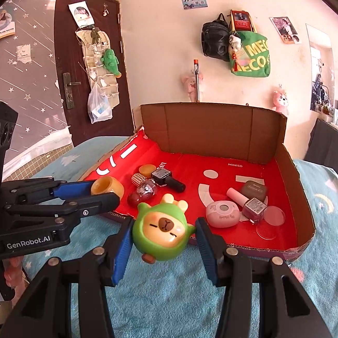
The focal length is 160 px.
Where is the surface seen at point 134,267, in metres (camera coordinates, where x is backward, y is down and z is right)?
(-0.173, 0.125, -0.043)

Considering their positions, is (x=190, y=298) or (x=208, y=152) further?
(x=208, y=152)

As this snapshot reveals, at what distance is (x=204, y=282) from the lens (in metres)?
0.150

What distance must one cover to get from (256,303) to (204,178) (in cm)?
24.9

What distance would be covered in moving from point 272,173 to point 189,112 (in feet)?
0.774

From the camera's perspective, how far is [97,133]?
3.746 ft

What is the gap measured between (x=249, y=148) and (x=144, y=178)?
25.1 centimetres

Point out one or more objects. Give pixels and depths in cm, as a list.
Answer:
- green toy (163, 231): 9.3 cm

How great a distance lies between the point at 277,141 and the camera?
11.95 inches

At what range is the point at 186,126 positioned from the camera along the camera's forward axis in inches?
14.93

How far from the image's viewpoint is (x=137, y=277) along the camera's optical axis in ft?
0.525

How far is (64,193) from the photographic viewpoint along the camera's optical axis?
0.477 ft

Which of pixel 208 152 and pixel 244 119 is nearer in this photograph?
pixel 244 119

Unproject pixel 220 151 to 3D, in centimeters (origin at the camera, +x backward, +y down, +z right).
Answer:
(-37.9, -4.4, 12.8)

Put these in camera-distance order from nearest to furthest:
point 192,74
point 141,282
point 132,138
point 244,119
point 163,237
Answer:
point 163,237
point 141,282
point 244,119
point 132,138
point 192,74

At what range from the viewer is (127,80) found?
4.509ft

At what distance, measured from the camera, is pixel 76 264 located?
0.063 metres

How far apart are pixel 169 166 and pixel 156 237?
29.0 cm
